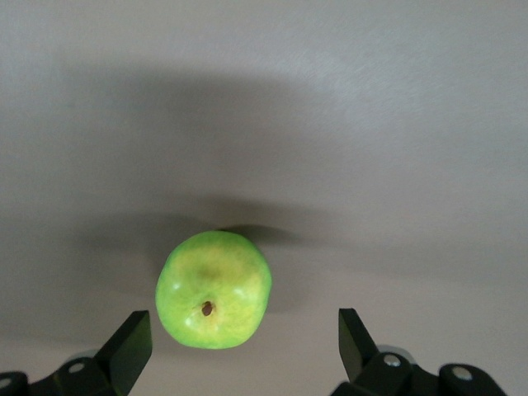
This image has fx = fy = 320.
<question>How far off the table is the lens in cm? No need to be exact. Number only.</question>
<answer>24</answer>
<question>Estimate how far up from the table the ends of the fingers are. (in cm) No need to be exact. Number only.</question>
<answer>10</answer>
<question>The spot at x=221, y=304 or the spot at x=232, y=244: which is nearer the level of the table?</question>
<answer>spot at x=232, y=244</answer>
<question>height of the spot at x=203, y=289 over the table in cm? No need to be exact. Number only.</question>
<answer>6</answer>
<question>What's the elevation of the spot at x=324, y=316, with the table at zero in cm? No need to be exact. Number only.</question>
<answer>0</answer>
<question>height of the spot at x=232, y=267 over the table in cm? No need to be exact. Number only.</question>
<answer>6</answer>
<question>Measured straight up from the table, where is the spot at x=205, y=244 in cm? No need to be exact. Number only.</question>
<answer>4</answer>
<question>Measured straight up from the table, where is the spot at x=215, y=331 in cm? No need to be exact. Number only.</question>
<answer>7</answer>
